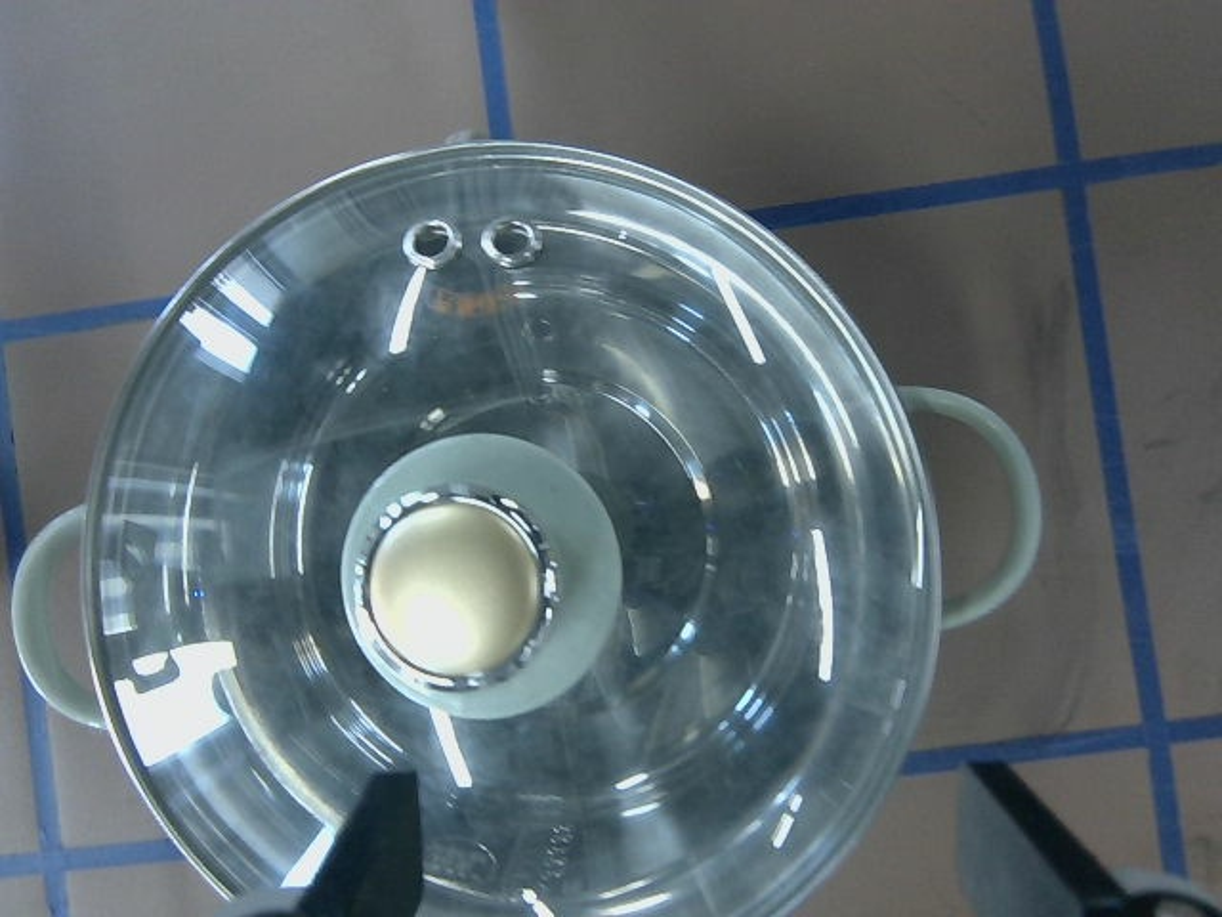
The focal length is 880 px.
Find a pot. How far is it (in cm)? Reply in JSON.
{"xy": [510, 486], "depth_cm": 21.3}
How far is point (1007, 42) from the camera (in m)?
0.379
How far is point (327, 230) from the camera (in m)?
0.264
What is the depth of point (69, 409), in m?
0.398
